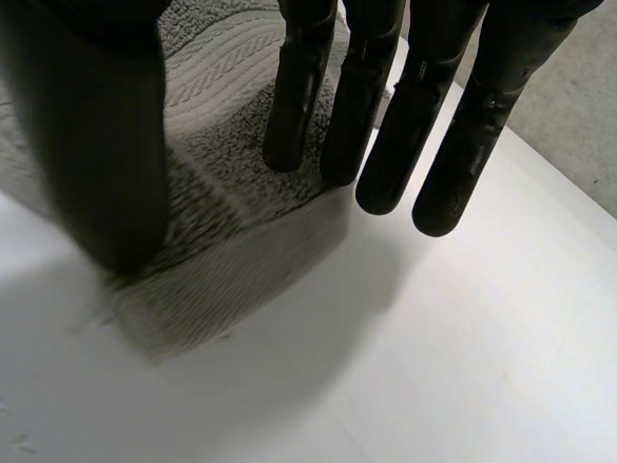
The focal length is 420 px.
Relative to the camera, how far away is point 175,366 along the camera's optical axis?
9.4cm

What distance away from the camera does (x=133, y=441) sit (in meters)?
0.080

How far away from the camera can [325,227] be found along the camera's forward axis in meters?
0.157

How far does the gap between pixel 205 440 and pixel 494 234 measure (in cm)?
20.0

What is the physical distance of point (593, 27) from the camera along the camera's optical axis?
47.5 centimetres

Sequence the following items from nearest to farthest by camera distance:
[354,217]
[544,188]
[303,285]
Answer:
[303,285] → [354,217] → [544,188]

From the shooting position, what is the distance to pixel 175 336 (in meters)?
0.098

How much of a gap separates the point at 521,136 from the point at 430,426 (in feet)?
1.718

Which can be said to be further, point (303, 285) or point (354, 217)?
point (354, 217)

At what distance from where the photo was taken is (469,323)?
0.165 meters

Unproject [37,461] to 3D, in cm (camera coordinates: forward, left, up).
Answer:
(7.0, 4.6, -3.9)

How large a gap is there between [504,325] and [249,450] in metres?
0.131

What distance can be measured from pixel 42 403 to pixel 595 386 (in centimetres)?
21.2

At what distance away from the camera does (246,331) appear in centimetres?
11.0

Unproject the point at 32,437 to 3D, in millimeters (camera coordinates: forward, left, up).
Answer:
(72, 48, -36)

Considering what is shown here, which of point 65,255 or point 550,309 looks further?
point 550,309

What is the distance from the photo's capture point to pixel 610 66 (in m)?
0.476

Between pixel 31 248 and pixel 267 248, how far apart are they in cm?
6.4

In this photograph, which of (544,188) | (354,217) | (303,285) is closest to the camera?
(303,285)

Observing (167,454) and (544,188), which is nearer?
(167,454)

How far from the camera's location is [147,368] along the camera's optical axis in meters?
0.091

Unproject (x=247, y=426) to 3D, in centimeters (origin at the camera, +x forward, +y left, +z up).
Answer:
(9.3, 1.4, -4.4)
